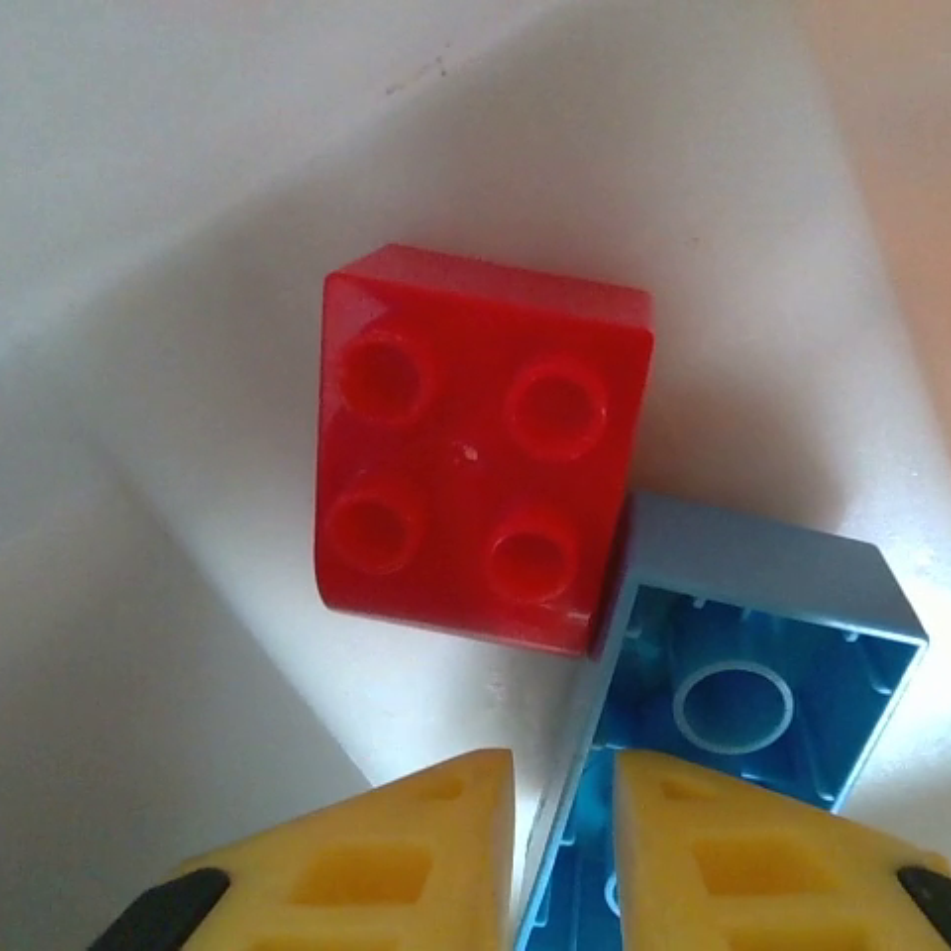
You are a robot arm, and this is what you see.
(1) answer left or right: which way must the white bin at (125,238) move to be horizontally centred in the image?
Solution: right
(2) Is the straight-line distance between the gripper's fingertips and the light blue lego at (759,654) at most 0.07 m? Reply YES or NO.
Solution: YES
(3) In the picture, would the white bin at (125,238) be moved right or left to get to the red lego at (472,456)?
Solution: right
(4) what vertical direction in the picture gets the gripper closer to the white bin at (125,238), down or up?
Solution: up
